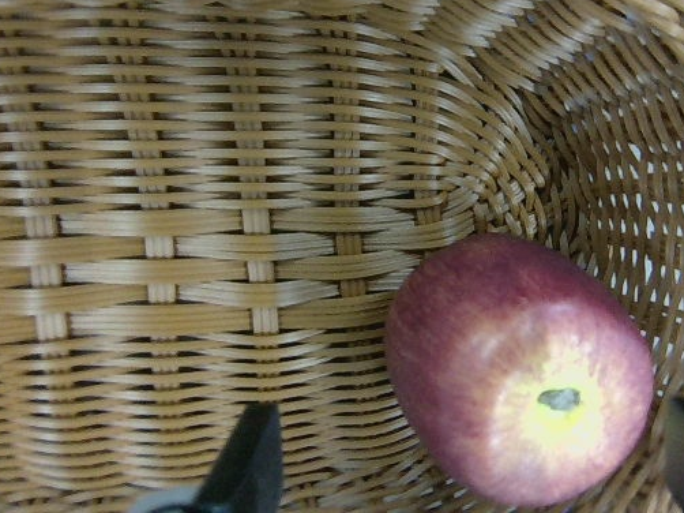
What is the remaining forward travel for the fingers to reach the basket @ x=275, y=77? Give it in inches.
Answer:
2.0 inches or so.
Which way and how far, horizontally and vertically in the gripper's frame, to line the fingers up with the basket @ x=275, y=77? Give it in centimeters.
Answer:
Go 5.9 centimeters to the left and 8.7 centimeters up.
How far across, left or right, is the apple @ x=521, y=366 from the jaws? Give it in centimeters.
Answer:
Around 1.4 centimeters to the right.
